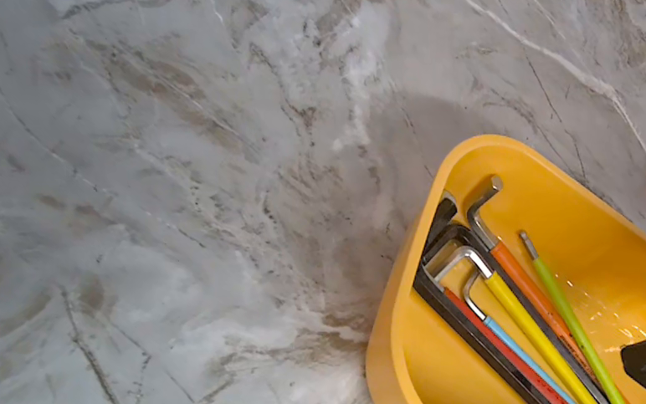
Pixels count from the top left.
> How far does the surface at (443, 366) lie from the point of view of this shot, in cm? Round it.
30 centimetres
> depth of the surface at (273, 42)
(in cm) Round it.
36 centimetres
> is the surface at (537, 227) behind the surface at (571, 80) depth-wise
no
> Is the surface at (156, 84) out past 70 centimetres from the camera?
no
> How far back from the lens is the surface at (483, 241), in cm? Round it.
34 centimetres
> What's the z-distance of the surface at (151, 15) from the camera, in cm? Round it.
34 centimetres
